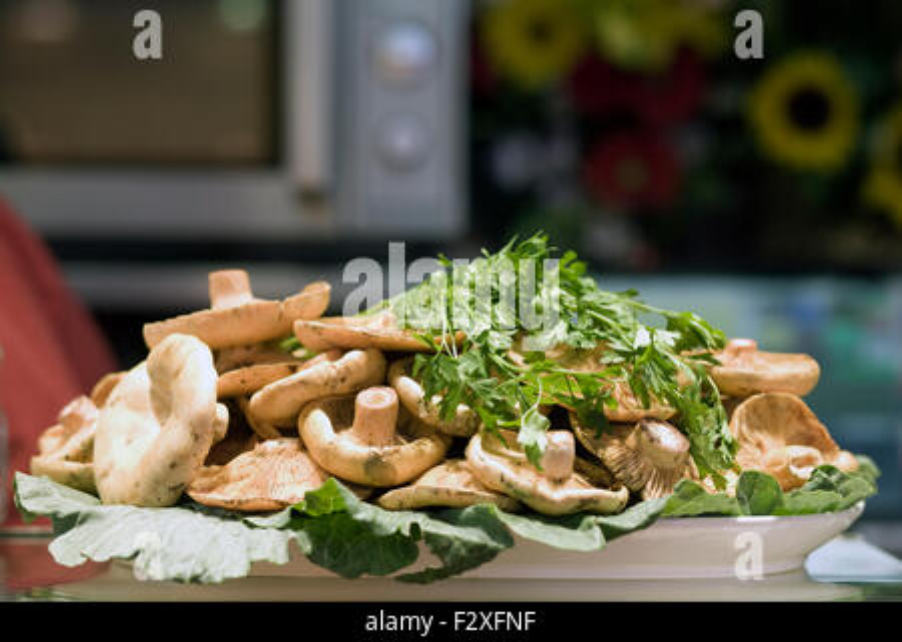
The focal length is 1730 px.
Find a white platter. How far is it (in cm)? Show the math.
Location: (552, 568)
Edges: (59, 592), (840, 538)
Apparent span = sqrt((840 - 59)**2 + (592 - 538)**2) = 783 px
Actual span ~ 35.1 cm
Depth = focal length * actual span / apparent span = 1730 * 35.1 / 783 = 77.6 cm
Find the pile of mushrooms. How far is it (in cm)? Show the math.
Location: (387, 422)
Edges: (63, 410), (850, 458)
Apparent span = sqrt((850 - 63)**2 + (458 - 410)**2) = 788 px
Actual span ~ 36.7 cm
Depth = focal length * actual span / apparent span = 1730 * 36.7 / 788 = 80.6 cm
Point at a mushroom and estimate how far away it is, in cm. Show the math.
Location: (241, 313)
Edges: (145, 330), (327, 299)
Apparent span = sqrt((327 - 145)**2 + (330 - 299)**2) = 185 px
Actual span ~ 9.0 cm
Depth = focal length * actual span / apparent span = 1730 * 9.0 / 185 = 84.2 cm
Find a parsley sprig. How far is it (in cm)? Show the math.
Location: (546, 322)
Edges: (389, 301), (718, 394)
Apparent span = sqrt((718 - 389)**2 + (394 - 301)**2) = 342 px
Actual span ~ 16.2 cm
Depth = focal length * actual span / apparent span = 1730 * 16.2 / 342 = 81.9 cm
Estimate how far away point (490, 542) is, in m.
0.741
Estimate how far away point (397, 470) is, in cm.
77.5
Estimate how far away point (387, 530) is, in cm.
74.6
